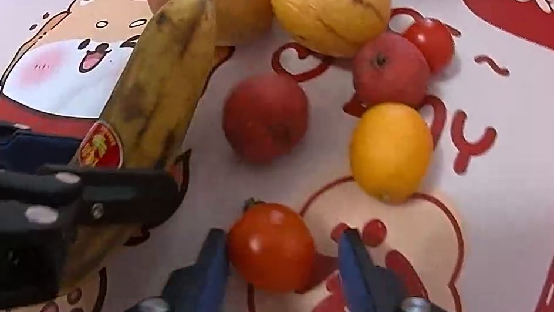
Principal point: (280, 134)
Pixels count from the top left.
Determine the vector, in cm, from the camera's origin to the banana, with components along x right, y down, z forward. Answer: (-4.2, -2.0, 12.1)
